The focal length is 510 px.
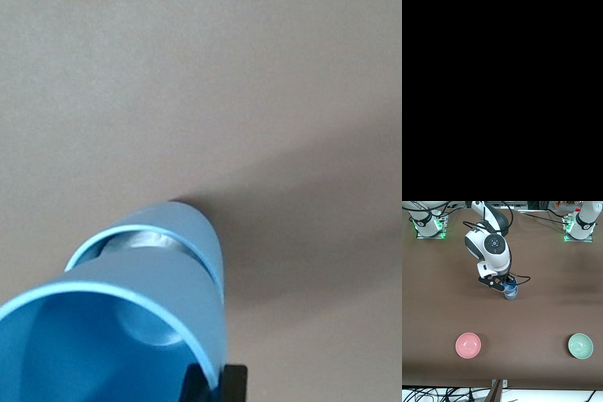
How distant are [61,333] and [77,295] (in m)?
0.018

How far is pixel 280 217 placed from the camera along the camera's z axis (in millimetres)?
335

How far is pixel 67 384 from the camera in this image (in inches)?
7.23

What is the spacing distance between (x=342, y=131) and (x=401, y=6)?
3.26 inches

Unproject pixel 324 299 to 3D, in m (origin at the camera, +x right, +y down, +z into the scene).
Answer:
(0.085, 0.068, 0.343)

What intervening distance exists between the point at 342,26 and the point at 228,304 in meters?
0.197

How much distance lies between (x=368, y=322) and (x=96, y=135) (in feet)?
0.735

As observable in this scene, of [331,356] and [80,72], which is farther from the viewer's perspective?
[331,356]

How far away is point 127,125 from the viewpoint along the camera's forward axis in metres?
0.333

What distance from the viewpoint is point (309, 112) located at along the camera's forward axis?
318mm

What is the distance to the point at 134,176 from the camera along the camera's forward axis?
34.0 centimetres

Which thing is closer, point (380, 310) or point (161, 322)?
point (161, 322)

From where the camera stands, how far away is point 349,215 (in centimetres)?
32.9

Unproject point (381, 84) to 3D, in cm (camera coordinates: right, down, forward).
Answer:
(11.3, -7.3, 30.9)

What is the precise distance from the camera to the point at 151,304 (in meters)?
0.137

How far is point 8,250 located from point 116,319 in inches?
6.51

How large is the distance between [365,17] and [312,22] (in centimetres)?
3.3

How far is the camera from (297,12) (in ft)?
1.004

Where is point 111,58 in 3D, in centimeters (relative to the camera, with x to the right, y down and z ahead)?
(-5.5, -8.9, 32.5)

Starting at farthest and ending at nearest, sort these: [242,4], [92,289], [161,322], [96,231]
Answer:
[96,231] → [242,4] → [161,322] → [92,289]

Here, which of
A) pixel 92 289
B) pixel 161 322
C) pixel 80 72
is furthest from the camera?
pixel 80 72

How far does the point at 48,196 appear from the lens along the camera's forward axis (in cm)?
35.0

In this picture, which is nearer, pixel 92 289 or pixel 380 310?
pixel 92 289
